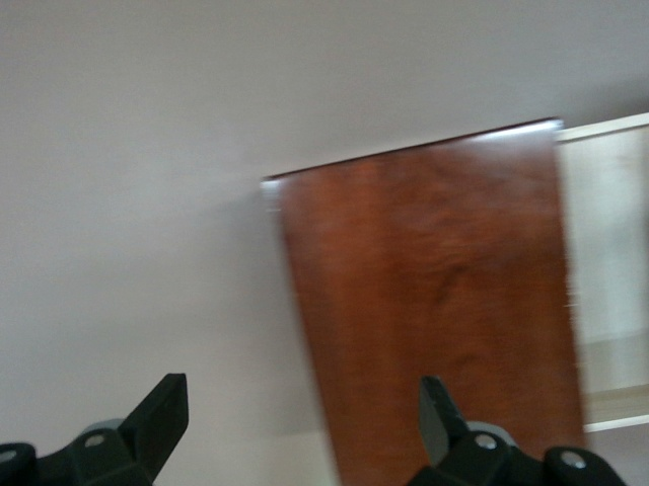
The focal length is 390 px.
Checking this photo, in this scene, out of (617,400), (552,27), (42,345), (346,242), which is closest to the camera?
(346,242)

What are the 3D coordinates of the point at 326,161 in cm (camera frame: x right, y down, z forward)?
(-0.2, -12.2, 55.9)

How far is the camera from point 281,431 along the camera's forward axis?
644 mm

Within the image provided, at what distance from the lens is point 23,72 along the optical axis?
56.4cm

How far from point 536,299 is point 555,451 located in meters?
0.293

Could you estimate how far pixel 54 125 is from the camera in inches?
22.65

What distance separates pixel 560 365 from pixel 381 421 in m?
0.181

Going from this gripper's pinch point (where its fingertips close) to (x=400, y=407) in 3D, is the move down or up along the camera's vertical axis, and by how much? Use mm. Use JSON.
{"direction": "down", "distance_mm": 98}

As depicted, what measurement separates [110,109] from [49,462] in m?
0.582

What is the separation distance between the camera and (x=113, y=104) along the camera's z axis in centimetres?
56.4

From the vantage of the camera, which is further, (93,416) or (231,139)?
(93,416)

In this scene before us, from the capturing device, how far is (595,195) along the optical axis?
1.789 feet

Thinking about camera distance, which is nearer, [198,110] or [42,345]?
[198,110]

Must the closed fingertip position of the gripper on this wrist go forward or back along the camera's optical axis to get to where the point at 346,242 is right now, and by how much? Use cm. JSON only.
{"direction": "forward", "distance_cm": 19.9}

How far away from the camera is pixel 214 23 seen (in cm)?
53.4

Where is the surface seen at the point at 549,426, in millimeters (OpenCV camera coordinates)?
(219, 178, 385)

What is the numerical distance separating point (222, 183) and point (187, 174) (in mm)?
55

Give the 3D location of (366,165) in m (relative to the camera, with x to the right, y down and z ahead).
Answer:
(0.035, -0.073, 0.349)

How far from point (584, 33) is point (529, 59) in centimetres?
7.3

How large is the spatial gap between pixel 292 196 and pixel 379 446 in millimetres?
268

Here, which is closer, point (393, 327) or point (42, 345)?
point (393, 327)

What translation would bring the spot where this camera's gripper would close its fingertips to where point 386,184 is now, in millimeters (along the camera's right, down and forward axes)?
(63, -118, 187)

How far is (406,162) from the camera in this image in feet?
1.135

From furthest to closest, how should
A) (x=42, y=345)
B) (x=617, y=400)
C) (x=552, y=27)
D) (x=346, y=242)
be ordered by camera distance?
(x=42, y=345) → (x=617, y=400) → (x=552, y=27) → (x=346, y=242)

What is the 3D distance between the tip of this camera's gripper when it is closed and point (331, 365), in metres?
0.231

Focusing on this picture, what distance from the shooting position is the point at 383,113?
541 millimetres

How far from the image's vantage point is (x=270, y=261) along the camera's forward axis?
592 millimetres
